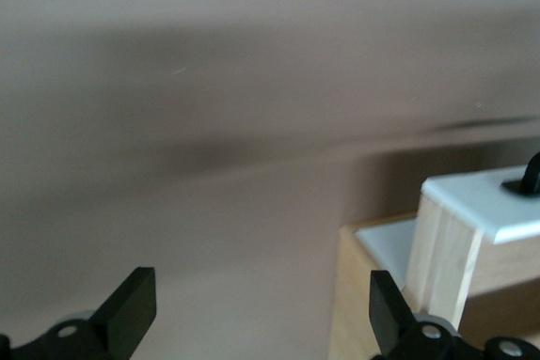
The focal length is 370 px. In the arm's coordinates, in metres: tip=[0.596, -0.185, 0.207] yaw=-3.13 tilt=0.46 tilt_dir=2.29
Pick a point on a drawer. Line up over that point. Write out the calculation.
Drawer: pixel (495, 233)
Where the gripper would land: (206, 116)
Gap right in the image: about 0.175 m
Gap up in the image: about -0.048 m
Image right, in the arm's axes = (cos(yaw), sin(yaw)) = (cos(-3.13), sin(-3.13)) = (-1.000, -0.012)
Image up, in the arm's axes = (-sin(yaw), cos(yaw)) = (0.012, -1.000)
Move = gap right * image right + gap up * image up = 0.175 * (-1.000, -0.012) + (-0.048) * (0.012, -1.000) = (-0.176, 0.046) m
New position = tip + move = (0.596, -0.185) + (-0.176, 0.046) = (0.420, -0.139) m
Distance to move = sqrt((-0.176)^2 + 0.046^2) = 0.182 m
Lined up already (within 0.02 m)? 0.182 >= 0.02, so no
